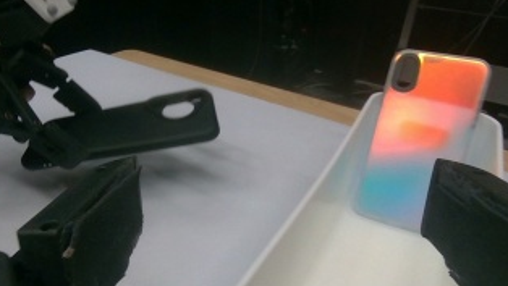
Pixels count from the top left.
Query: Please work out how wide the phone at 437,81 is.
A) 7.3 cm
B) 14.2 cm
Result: A
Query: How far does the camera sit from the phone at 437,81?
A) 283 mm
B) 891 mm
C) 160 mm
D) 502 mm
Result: A
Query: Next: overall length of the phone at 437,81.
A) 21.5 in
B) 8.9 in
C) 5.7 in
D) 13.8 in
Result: C
